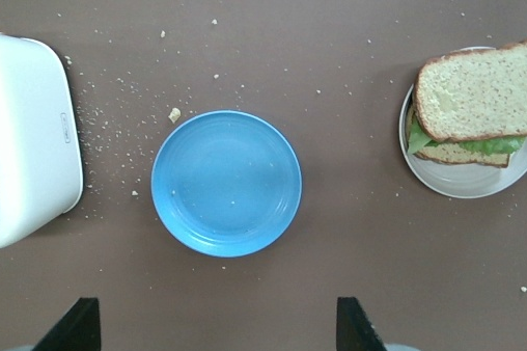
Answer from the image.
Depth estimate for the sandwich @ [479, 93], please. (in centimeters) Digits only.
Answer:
47.7
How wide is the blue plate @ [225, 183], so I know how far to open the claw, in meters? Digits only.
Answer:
0.199
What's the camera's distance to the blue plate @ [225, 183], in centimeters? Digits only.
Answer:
54.7
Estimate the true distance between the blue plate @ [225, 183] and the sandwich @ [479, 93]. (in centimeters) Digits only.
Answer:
33.4
